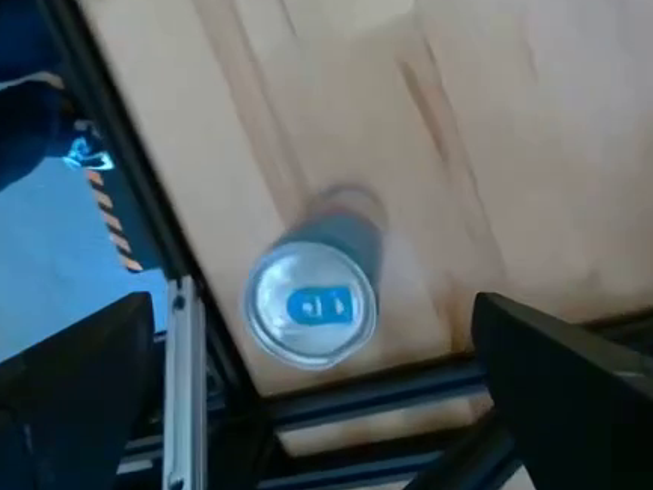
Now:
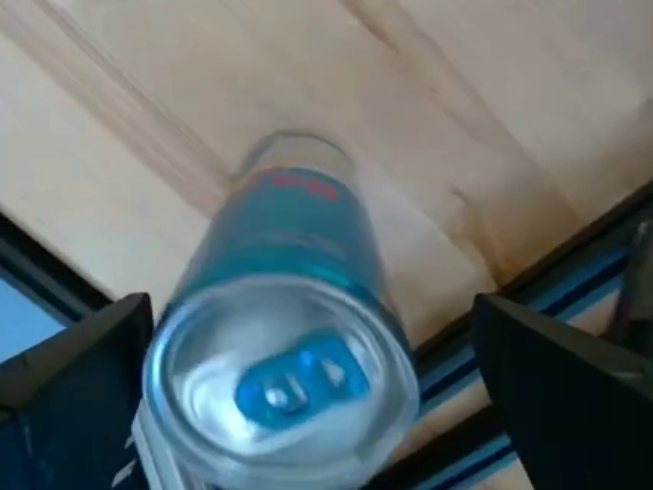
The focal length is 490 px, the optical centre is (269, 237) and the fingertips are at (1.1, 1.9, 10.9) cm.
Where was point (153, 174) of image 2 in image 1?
[260, 175]
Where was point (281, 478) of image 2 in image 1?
[285, 354]
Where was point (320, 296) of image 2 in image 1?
[349, 268]
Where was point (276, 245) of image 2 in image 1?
[339, 238]
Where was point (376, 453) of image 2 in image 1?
[337, 360]
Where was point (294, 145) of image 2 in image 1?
[359, 197]
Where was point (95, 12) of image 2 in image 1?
[279, 71]
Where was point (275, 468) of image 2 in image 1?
[284, 348]
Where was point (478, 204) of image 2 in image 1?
[461, 288]
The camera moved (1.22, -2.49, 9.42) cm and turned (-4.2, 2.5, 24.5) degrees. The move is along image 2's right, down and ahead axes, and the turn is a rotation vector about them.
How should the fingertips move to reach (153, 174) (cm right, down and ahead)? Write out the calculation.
Same point in image 1: (260, 175)
Lens distortion: small
Without the rotation = (260, 175) rotated by (4.2, -2.5, -24.5) degrees = (206, 153)
Parallax in x = 206 - 153 = 53 px
Pixels from centre = 206 - 269 = -63 px
Depth = (focal length * move right - pixels from centre * move ahead) / parallax = (490 * 1.22 - (-63) * 9.42) / 53 = (597.8 - (-593.46)) / 53 = 1191.26 / 53 = 22.5 cm
Right of the camera = (x - centre x) * depth / focal length = (153 - 269) * 22.5 / 490 = -5.3 cm
Down from the camera = (y - centre y) * depth / focal length = (174 - 237) * 22.5 / 490 = -2.9 cm
From the fingertips = (right, down, depth) - fingertips = (-5.3, -2.9, 22.5) - (1.1, 1.9, 10.9) = (-6.4, -4.8, 11.6) cm
Would the fingertips close on that exact spot? no
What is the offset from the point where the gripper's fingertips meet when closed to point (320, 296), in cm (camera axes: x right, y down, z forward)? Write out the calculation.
Same point in image 1: (349, 268)
Lens distortion: small
Without the rotation = (349, 268) rotated by (4.2, -2.5, -24.5) degrees = (326, 202)
Parallax in y = 202 - 296 = -94 px
Pixels from centre = 202 - 237 = -35 px
Depth = (focal length * move down - pixels from centre * move ahead) / parallax = (490 * (-2.49) - (-35) * 9.42) / (-94) = (-1220.1 - (-329.7)) / (-94) = -890.4 / (-94) = 9.5 cm
Right of the camera = (x - centre x) * depth / focal length = (320 - 269) * 9.5 / 490 = 1.0 cm
Down from the camera = (y - centre y) * depth / focal length = (296 - 237) * 9.5 / 490 = 1.1 cm
From the fingertips = (right, down, depth) - fingertips = (1.0, 1.1, 9.5) - (1.1, 1.9, 10.9) = (-0.1, -0.8, -1.4) cm
Would the fingertips close on that exact spot? maybe
